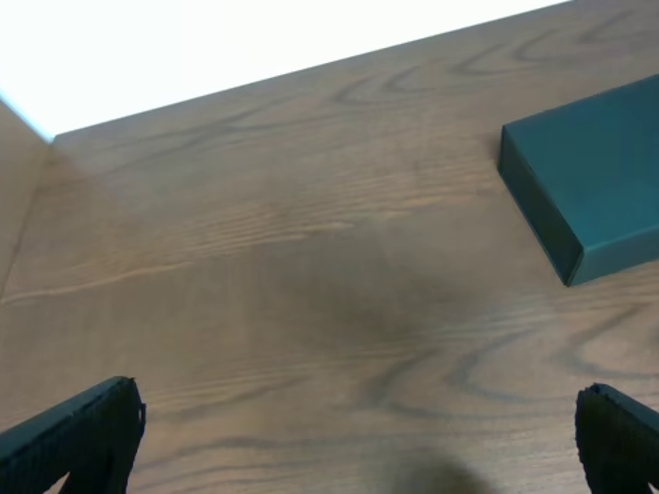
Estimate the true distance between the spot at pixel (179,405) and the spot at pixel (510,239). 0.423 m
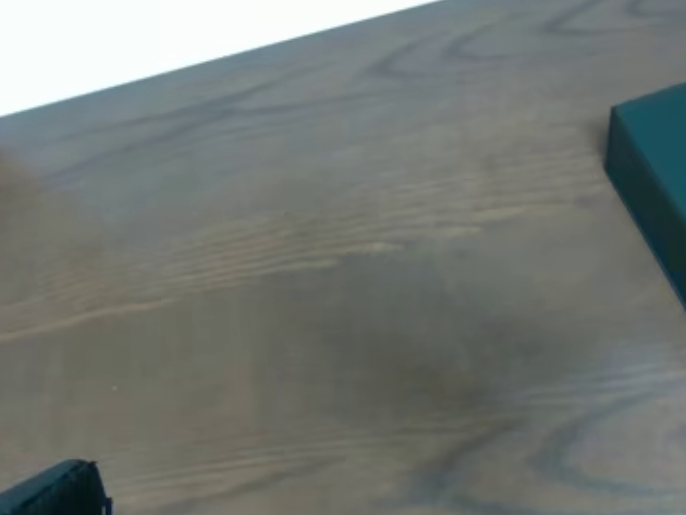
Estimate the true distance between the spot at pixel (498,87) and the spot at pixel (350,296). 0.282 m
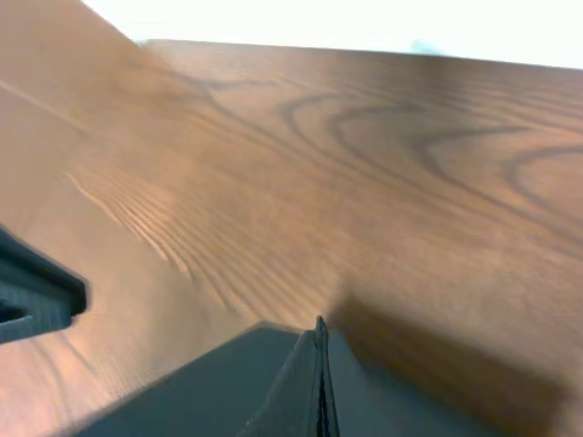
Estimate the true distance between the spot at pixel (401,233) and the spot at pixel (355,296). 0.074 m
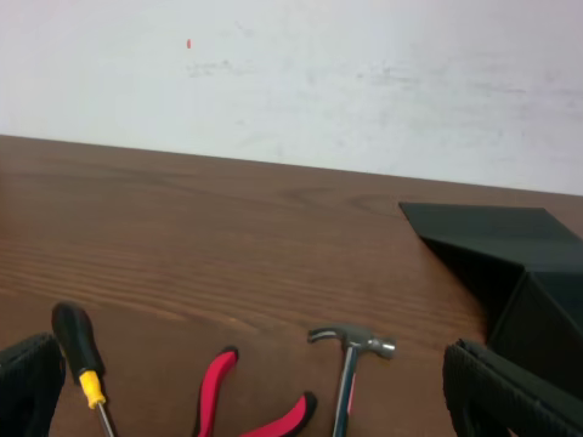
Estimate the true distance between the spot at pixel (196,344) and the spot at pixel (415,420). 0.166 m
